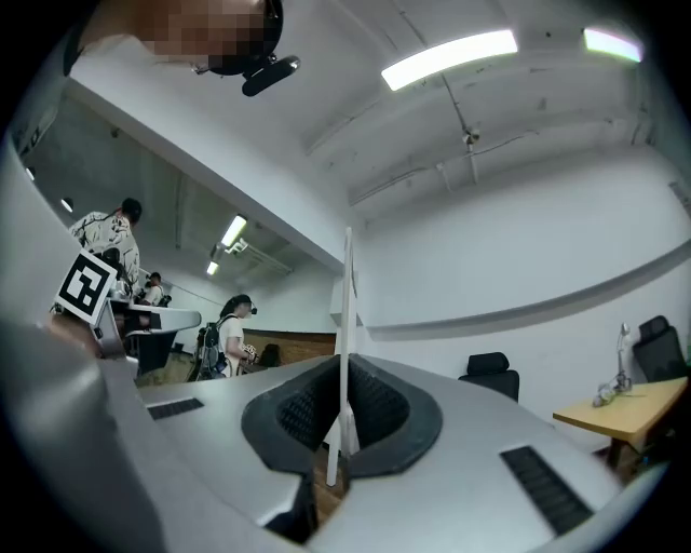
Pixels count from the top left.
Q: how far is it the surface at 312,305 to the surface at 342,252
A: 1.19 m
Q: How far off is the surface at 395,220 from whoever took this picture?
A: 2.21 m
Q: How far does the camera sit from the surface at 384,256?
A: 2.07 m
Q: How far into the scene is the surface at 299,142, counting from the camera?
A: 1.72 m
